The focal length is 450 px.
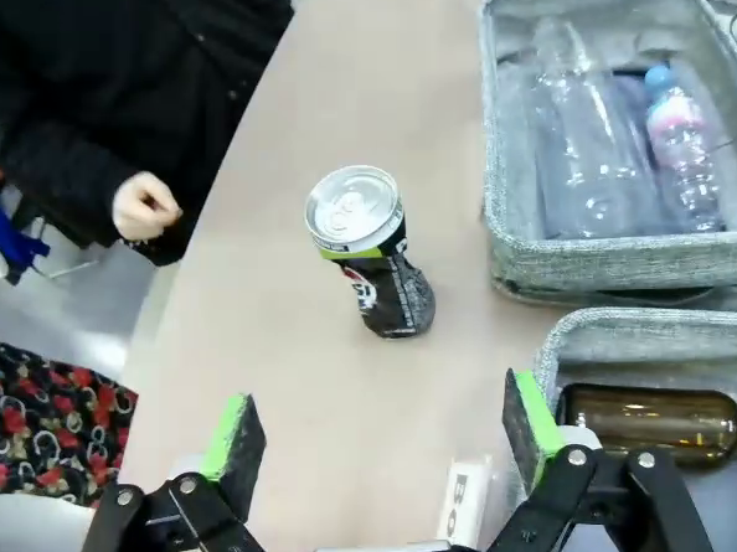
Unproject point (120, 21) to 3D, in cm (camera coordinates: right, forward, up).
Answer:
(-35.1, 50.2, 36.4)

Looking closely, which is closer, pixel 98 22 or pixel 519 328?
pixel 519 328

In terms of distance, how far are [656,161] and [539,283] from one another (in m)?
0.17

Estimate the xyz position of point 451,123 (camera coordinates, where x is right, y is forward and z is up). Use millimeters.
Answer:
(82, 422, 150)

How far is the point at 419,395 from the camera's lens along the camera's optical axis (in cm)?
31.0

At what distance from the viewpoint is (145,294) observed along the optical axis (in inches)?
63.64

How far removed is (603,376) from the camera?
0.835 ft

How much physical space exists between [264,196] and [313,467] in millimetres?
274

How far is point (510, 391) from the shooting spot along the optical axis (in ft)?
0.44

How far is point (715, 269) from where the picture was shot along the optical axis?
8.37 inches

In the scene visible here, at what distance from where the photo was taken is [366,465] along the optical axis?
296 millimetres

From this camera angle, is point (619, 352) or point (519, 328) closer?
point (619, 352)

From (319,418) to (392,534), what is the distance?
101 mm

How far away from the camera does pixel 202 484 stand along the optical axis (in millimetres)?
91

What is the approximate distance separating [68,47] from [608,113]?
2.148ft

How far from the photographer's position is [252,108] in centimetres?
54.1

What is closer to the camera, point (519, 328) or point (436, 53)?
point (519, 328)
